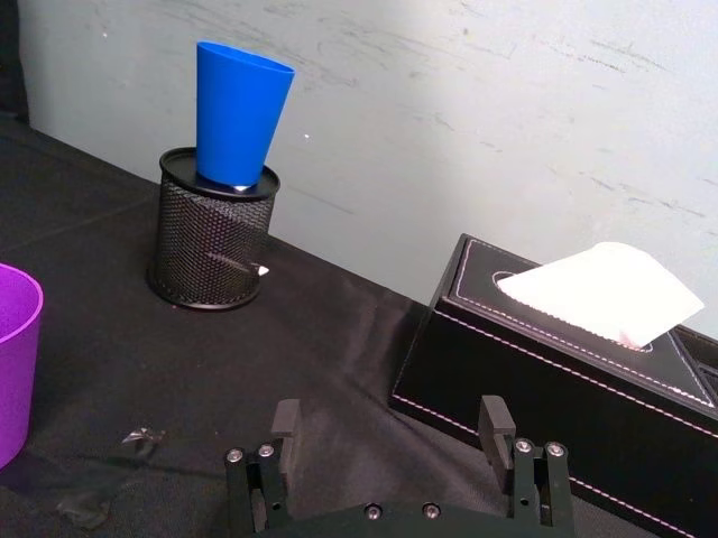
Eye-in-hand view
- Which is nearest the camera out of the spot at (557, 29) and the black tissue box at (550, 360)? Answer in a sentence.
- For the spot at (557, 29) versus the black tissue box at (550, 360), closer to the camera is the black tissue box at (550, 360).
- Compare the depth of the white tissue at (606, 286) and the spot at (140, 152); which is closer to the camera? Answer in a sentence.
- Comparing how far the white tissue at (606, 286) and the spot at (140, 152) are from the camera, the nearer is the white tissue at (606, 286).
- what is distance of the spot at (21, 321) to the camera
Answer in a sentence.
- Measured from the camera, the spot at (21, 321) is 19.5 centimeters away.
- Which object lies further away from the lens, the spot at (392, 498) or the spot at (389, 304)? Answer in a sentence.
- Between the spot at (392, 498) and the spot at (389, 304), the one lying at greater depth is the spot at (389, 304).
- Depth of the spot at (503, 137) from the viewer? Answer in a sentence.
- In camera coordinates, the spot at (503, 137) has a depth of 60.0 centimeters.
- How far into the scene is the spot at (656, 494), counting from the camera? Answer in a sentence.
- In this image, the depth of the spot at (656, 494) is roughly 26.5 centimeters.
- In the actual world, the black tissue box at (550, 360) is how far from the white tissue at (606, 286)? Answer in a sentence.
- The direct distance between the black tissue box at (550, 360) and the white tissue at (606, 286) works out to 7.4 centimeters.
